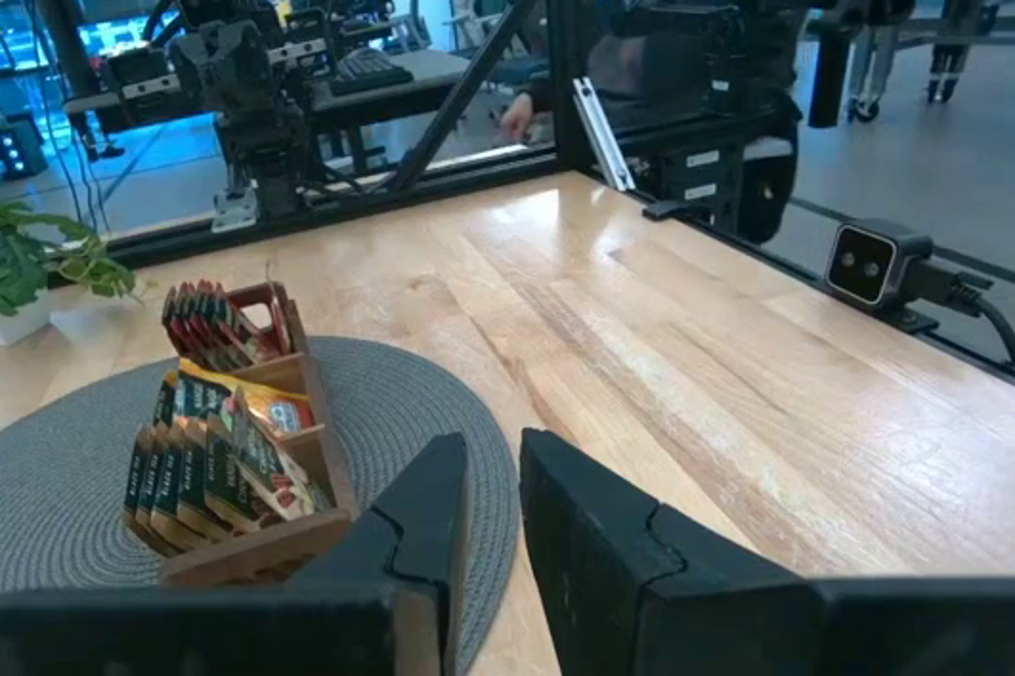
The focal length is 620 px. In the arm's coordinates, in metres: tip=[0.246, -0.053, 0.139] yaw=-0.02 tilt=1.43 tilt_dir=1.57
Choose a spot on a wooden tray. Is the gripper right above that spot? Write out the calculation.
Wooden tray: at (262, 549)
Going straight down, the gripper lands: below the picture
Gap right in the picture: about -0.089 m
Gap up in the picture: about 0.079 m
Picture right, in the arm's axes = (cos(yaw), sin(yaw)) = (cos(-0.02), sin(-0.02)) = (1.000, -0.020)
Picture up, in the arm's axes = (-sin(yaw), cos(yaw)) = (0.020, 1.000)
Move = gap right * picture right + gap up * picture up = -0.089 * (1.000, -0.020) + 0.079 * (0.020, 1.000) = (-0.087, 0.081) m
New position = tip + move = (0.246, -0.053) + (-0.087, 0.081) = (0.159, 0.028) m
Length of the move = sqrt((-0.087)^2 + 0.081^2) = 0.119 m
Lined up (within 0.02 m)? 0.119 >= 0.02, so no
